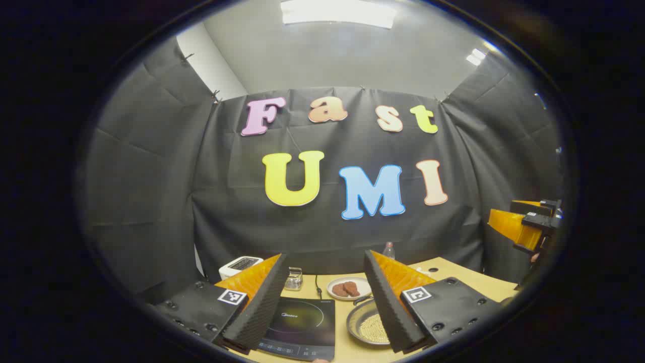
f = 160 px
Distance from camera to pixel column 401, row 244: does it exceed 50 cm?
Yes
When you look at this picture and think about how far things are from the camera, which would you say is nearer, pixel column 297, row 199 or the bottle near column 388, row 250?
The bottle near column 388, row 250
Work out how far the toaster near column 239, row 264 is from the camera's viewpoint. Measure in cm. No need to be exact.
About 54 cm
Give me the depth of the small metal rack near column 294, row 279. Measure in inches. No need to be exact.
About 24 in
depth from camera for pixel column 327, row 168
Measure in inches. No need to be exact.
About 36 in
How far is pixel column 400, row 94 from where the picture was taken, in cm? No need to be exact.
About 105 cm
